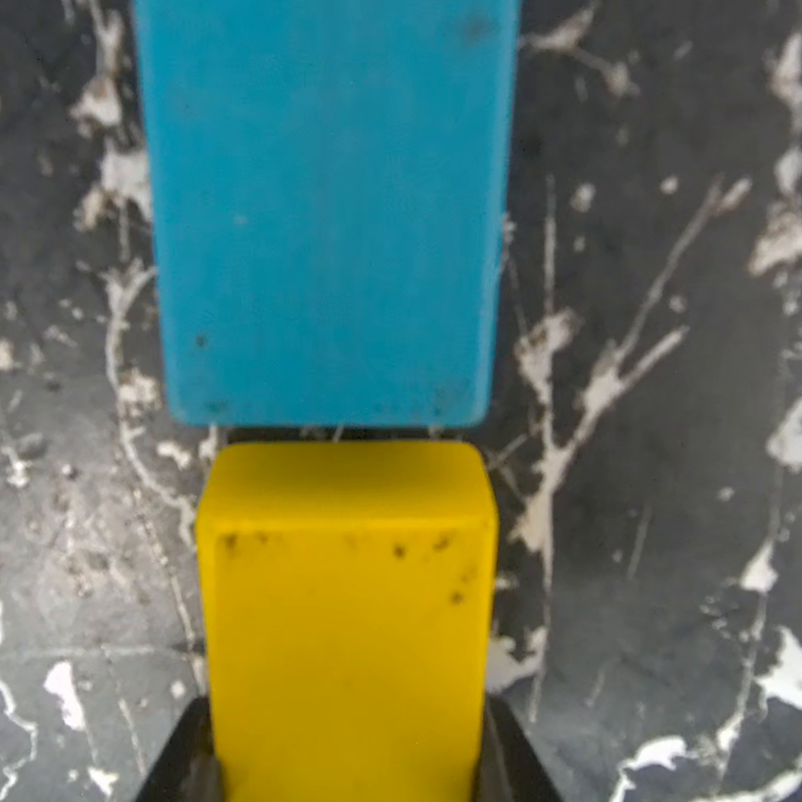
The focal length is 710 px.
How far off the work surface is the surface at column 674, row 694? 0.000 metres
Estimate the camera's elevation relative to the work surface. 0.073 metres
